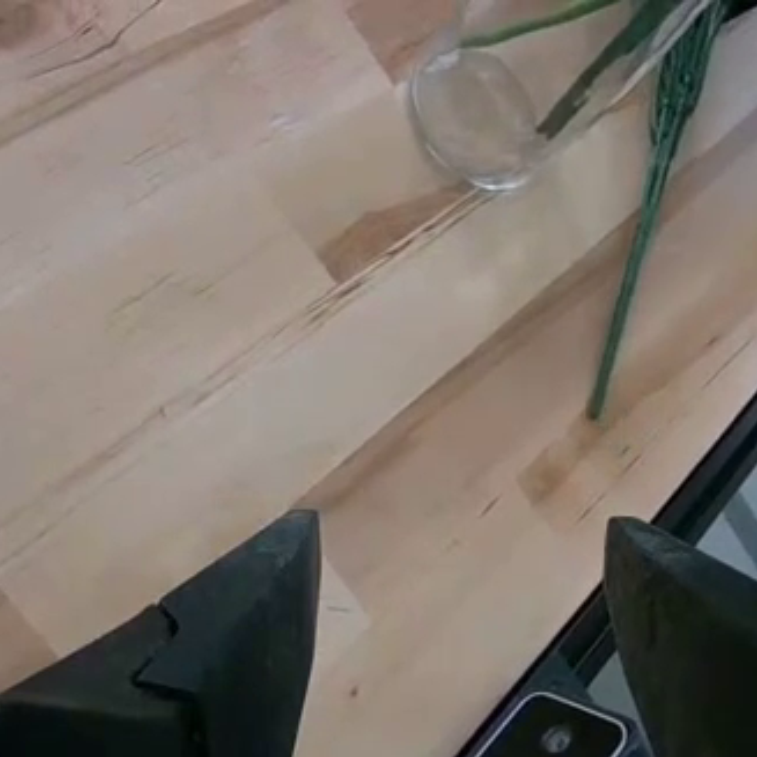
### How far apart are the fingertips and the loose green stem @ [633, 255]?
About 22.1 cm.

